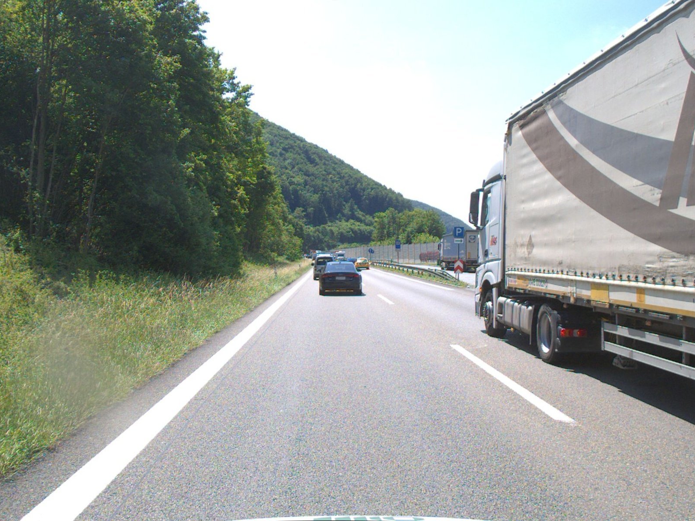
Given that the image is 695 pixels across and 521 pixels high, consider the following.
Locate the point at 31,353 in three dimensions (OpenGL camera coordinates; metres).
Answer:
(-4.22, -1.18, -9.26)

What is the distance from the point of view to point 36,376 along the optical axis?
746cm

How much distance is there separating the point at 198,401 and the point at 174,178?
71.1 feet

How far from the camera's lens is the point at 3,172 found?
26.8 meters

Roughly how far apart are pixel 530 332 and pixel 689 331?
3855mm

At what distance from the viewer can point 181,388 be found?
27.1 ft

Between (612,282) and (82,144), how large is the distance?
24380mm

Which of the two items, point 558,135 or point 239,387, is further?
point 558,135

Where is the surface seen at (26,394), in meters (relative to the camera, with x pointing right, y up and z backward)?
(-2.93, -1.16, -6.34)

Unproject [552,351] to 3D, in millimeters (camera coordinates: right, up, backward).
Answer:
(3118, -1326, -10753)

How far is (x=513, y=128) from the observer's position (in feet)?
41.7

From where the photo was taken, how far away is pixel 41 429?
5607 mm

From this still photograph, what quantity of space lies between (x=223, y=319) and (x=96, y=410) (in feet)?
30.3

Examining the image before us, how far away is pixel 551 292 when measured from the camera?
426 inches

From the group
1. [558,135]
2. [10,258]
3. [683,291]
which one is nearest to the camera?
[683,291]

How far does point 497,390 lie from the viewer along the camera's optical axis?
851 centimetres

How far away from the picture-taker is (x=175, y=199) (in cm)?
2644

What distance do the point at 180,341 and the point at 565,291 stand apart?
6096mm

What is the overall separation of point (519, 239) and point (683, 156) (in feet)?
17.8

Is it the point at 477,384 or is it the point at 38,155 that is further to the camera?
the point at 38,155

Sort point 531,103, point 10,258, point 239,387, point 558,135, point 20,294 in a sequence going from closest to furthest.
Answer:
point 239,387, point 558,135, point 531,103, point 20,294, point 10,258

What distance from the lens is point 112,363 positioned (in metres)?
8.47

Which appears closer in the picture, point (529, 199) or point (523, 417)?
point (523, 417)
